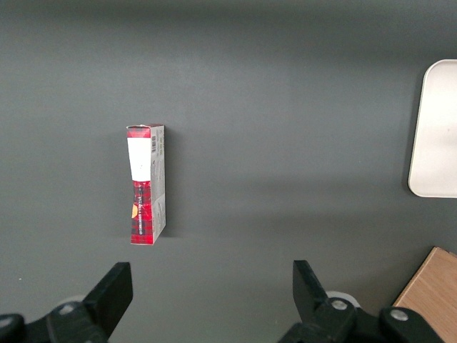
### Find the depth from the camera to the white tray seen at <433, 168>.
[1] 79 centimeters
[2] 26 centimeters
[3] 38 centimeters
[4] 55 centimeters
4

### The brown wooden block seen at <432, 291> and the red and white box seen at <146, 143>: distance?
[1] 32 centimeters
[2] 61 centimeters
2

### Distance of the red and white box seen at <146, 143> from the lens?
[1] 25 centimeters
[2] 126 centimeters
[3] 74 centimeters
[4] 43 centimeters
4

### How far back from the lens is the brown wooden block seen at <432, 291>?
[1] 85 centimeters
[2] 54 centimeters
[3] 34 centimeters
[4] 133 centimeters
2

